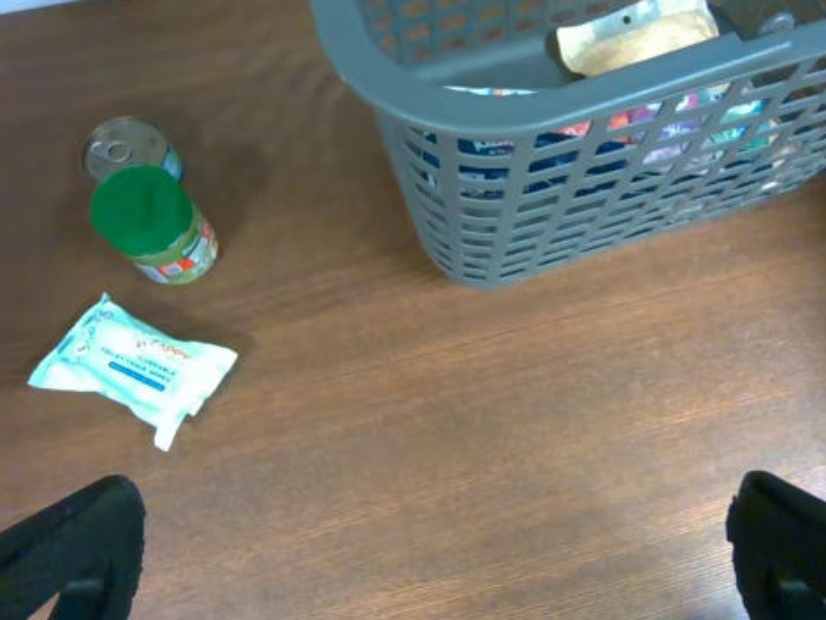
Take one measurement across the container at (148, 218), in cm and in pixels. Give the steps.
True span ≈ 6.1 cm
Edge pixels: (126, 255), (186, 195)
Span in pixels = √((186 − 126)² + (255 − 195)²) = 85 px
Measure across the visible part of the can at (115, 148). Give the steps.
True span ≈ 7.6 cm
Edge pixels: (83, 149), (172, 147)
Span in pixels = √((172 − 83)² + (149 − 147)²) = 89 px
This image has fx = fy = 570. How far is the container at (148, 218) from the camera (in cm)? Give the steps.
Distance from the camera = focal length × true span ÷ span in pixels = 570 × 6.1 ÷ 85 = 40.9 cm
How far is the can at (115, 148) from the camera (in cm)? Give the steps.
Distance from the camera = focal length × true span ÷ span in pixels = 570 × 7.6 ÷ 89 = 48.7 cm
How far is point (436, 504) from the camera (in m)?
0.42
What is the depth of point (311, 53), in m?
0.58
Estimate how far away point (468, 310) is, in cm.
47.8
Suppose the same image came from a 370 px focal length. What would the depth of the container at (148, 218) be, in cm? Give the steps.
Distance from the camera = focal length × true span ÷ span in pixels = 370 × 6.1 ÷ 85 = 26.6 cm
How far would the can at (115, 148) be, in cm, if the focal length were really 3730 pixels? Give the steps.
Distance from the camera = focal length × true span ÷ span in pixels = 3730 × 7.6 ÷ 89 = 318.5 cm
